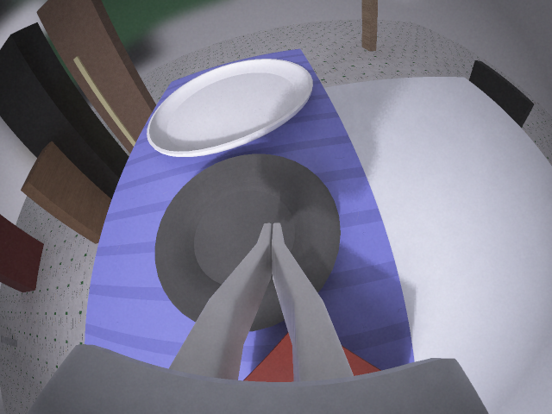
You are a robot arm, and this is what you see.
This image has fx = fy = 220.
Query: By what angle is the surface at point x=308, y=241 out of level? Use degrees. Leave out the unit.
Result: 23
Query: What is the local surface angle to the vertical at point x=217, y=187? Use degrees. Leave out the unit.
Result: 66
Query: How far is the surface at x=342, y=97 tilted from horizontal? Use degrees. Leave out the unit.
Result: 0
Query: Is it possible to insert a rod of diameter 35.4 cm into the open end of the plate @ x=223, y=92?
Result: Nope.
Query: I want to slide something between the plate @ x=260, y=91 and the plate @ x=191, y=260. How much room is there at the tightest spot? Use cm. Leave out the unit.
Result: 1.3
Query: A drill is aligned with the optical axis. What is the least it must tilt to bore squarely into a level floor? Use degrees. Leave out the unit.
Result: 33
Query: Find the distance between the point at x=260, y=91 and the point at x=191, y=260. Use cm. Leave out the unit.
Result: 25.5
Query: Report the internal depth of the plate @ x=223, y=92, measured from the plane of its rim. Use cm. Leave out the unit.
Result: 1.8
